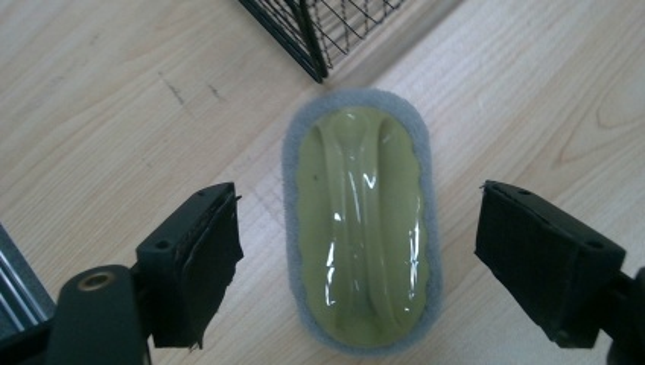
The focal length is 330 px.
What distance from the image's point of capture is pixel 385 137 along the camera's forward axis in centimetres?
16.1

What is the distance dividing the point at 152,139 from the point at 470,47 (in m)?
0.21

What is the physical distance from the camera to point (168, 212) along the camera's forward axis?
0.690 ft

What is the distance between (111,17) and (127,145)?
0.09 metres

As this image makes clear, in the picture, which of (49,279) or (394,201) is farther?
(49,279)

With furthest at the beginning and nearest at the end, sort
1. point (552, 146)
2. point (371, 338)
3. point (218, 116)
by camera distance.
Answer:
point (218, 116) > point (552, 146) > point (371, 338)

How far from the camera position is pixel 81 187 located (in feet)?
0.72

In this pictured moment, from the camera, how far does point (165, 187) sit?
0.21 m

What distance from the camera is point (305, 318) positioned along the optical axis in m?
0.19

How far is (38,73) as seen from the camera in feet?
0.77

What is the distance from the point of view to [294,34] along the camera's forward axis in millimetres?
205

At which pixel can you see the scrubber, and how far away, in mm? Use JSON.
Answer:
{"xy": [362, 228], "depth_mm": 152}

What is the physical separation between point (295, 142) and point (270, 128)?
0.02 meters

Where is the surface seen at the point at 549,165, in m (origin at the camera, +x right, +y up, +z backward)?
(0.124, 0.010, -0.180)

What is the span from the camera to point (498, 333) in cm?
17.4

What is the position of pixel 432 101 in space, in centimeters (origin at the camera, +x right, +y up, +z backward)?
(6.5, 4.8, -19.4)

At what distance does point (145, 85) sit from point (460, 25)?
0.676 ft

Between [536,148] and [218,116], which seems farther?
[218,116]
